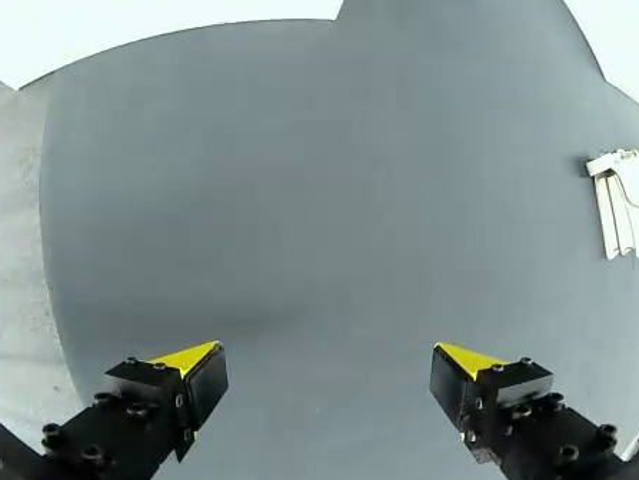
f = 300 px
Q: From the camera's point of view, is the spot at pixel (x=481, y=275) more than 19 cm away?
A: Yes.
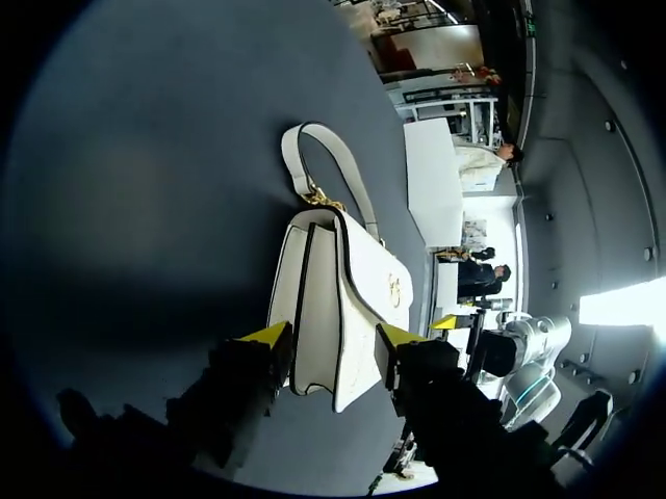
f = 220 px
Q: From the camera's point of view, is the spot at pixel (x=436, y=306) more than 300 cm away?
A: No.
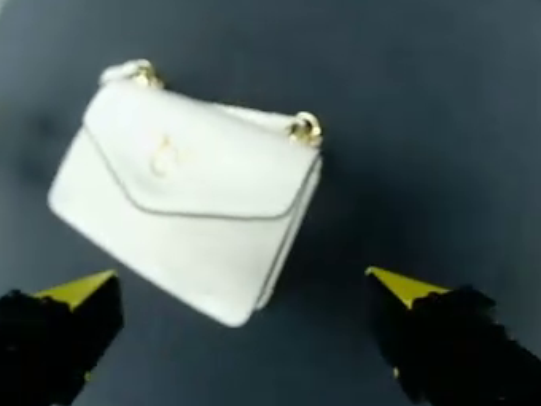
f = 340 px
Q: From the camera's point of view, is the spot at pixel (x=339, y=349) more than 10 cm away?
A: Yes.
